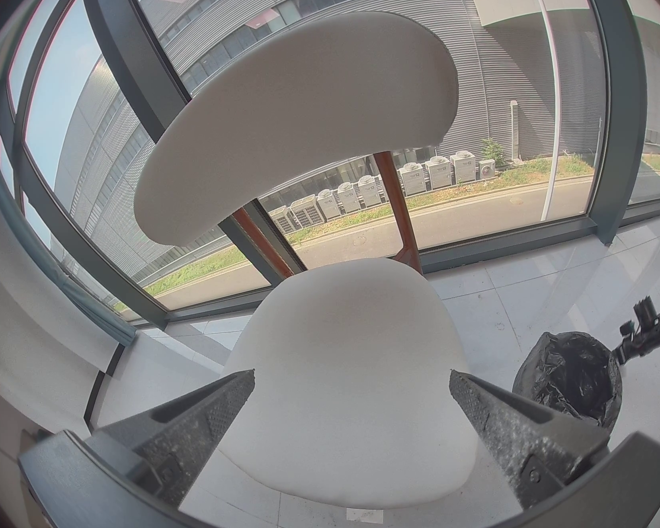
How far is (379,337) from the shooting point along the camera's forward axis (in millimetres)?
260

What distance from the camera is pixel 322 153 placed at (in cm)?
24.9

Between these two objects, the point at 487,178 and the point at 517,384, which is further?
the point at 487,178

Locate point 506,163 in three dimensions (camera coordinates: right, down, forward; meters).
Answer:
(0.604, -0.362, 0.531)

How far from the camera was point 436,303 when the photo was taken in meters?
0.27

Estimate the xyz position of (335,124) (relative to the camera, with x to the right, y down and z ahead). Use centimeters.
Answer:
(0.4, -15.0, 19.9)

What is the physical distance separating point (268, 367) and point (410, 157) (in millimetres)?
691

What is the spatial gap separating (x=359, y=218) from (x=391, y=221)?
0.410ft

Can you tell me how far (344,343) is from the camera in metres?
0.28

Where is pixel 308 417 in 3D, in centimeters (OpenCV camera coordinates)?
(-2.9, 19.0, 21.9)

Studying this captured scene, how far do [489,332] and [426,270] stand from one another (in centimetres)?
34.5

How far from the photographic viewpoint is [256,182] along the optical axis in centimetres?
31.0

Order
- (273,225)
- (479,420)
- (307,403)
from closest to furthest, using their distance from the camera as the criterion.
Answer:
(479,420) < (307,403) < (273,225)

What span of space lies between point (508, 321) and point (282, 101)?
811 mm

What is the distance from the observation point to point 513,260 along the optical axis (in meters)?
0.66

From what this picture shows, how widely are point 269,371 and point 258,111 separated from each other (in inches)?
13.71

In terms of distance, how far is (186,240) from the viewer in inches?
13.13

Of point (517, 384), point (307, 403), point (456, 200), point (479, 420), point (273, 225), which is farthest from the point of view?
point (273, 225)

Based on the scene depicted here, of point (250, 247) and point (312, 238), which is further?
point (312, 238)

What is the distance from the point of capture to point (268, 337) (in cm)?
34.6

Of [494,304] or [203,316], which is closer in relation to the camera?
[494,304]

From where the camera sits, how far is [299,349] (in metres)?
0.30

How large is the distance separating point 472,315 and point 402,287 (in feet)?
1.65
